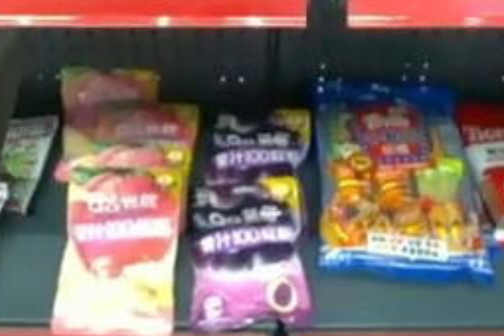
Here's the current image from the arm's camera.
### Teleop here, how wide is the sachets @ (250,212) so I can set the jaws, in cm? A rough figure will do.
Around 11 cm, I'd say.

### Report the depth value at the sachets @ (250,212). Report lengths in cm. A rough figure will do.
That's 64 cm.

